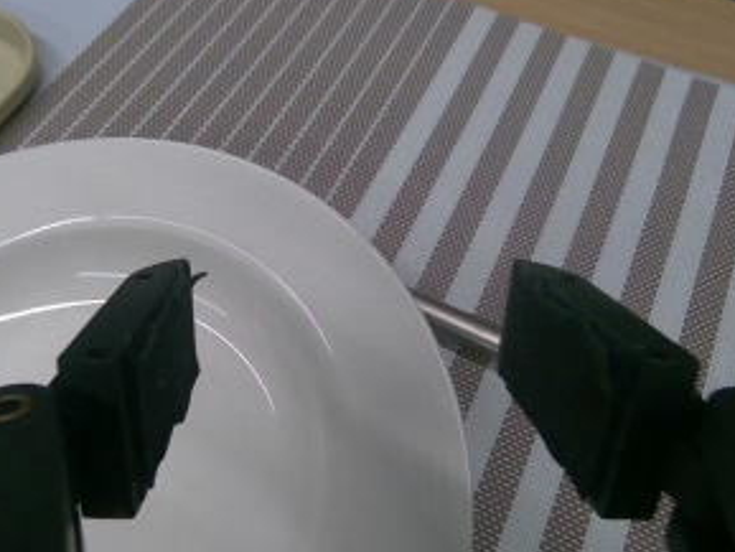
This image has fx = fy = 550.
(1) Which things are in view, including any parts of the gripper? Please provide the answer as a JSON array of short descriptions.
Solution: ["white plate", "striped placemat", "thin metal utensil, partly hidden", "black gripper jaws", "pale rounded object at the upper left edge", "light wood-coloured surface at the upper right"]
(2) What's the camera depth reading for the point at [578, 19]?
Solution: 11.5 inches
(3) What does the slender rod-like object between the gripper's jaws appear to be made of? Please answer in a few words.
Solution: Shiny metal, possibly steel
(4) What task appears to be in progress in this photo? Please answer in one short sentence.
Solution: A gripper appears to be setting or clearing a place at a table.
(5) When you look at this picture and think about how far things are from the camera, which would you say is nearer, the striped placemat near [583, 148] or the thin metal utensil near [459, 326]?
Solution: the thin metal utensil
